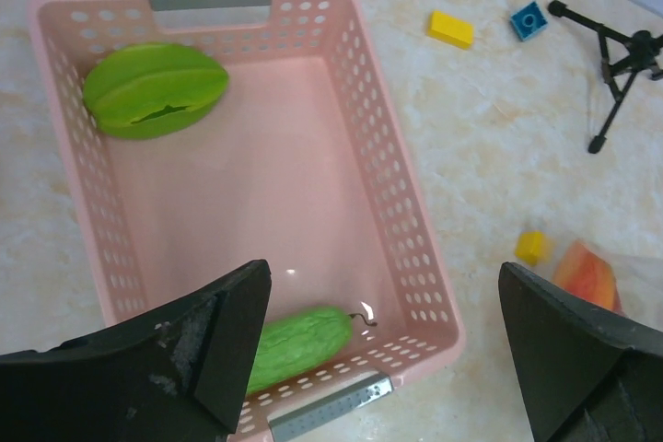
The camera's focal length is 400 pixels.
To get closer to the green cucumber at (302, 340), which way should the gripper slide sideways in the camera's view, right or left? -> left
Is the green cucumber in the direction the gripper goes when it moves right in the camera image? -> no
